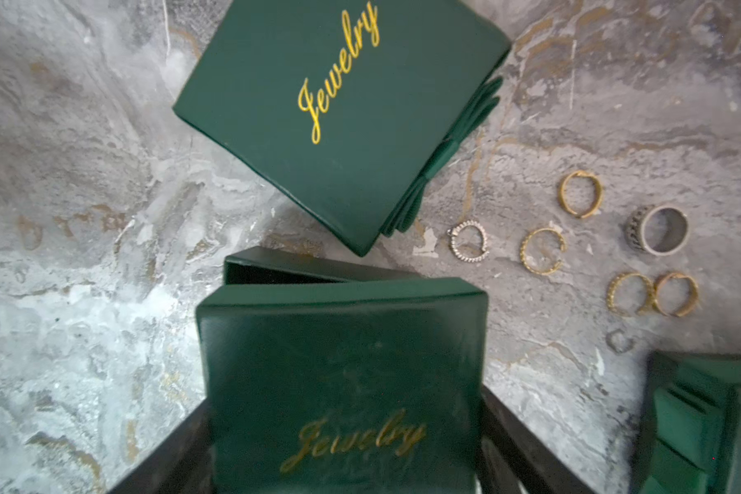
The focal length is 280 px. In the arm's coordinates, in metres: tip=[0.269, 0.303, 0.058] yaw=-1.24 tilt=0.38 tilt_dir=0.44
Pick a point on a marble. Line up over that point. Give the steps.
Marble: at (115, 206)
Spot straight below the gripper: (359, 342)
Error right in the image ≈ -0.122 m
Error up in the image ≈ 0.062 m
Image right, in the arm's axes = (cos(yaw), sin(yaw)) = (cos(-1.24), sin(-1.24)) = (0.325, -0.946)
Image up, in the arm's axes = (-sin(yaw), cos(yaw)) = (0.946, 0.325)
Move = error right × image right + error up × image up = -0.122 × (0.325, -0.946) + 0.062 × (0.946, 0.325) = (0.019, 0.136) m
Goal = tip + move = (0.269, 0.303) + (0.019, 0.136) = (0.288, 0.439) m
Distance to move = √(0.019² + 0.136²) = 0.137 m
Lined up to begin with (within 0.02 m)? 0.137 ≥ 0.02, so no
